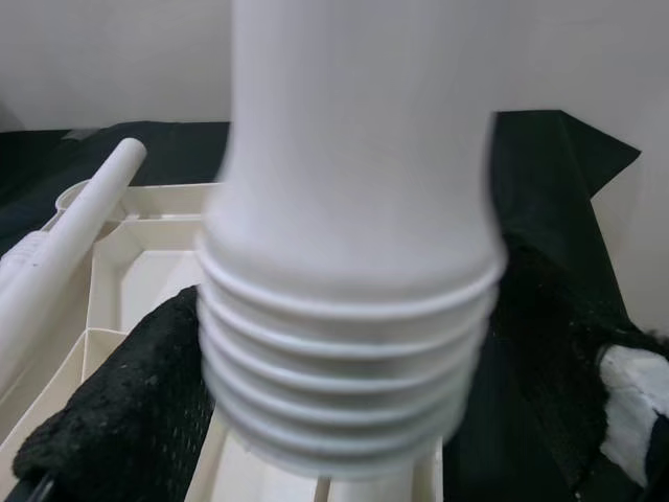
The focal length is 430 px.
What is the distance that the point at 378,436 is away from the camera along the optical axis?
0.066m

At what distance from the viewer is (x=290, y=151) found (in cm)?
6.1

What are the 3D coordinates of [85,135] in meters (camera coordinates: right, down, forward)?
(-0.362, -0.177, 0.598)

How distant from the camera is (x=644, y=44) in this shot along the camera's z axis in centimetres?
41.6

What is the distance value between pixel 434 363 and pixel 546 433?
0.023 m

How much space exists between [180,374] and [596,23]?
0.510 m

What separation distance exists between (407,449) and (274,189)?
1.81 inches

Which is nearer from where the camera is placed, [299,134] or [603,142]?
[299,134]

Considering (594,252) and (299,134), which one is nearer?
(299,134)

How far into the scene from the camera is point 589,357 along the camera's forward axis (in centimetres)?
6.2

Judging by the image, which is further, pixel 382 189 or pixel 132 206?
pixel 132 206

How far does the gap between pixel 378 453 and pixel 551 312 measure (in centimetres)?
3.6

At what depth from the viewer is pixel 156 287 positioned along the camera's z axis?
0.328m

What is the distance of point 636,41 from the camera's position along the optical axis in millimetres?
415

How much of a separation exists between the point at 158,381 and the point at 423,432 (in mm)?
43

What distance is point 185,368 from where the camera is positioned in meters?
0.069

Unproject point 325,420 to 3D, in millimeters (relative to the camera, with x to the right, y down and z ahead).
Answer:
(-2, 25, 64)

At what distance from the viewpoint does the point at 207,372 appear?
0.071 m

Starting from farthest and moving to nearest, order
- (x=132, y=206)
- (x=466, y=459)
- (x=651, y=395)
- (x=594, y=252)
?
1. (x=132, y=206)
2. (x=594, y=252)
3. (x=466, y=459)
4. (x=651, y=395)

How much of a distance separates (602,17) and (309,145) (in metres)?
0.488

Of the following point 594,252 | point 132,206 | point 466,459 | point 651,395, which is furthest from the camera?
point 132,206

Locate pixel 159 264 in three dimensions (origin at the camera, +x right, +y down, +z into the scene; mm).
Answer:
(-148, 5, 348)

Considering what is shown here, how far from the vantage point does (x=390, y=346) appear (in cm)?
6.1
